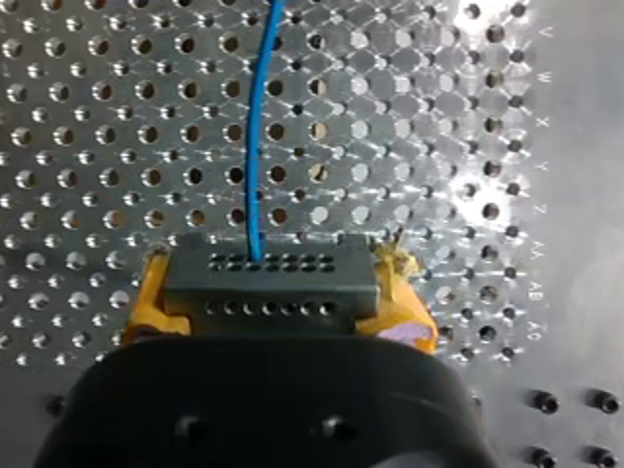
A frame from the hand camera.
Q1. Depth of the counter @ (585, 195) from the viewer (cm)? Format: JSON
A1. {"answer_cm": 28.7}

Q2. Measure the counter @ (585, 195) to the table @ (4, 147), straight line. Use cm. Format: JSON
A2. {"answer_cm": 27.6}

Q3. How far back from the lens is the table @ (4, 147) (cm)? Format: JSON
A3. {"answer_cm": 26.9}

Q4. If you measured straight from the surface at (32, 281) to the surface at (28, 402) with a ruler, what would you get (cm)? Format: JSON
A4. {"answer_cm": 6.4}

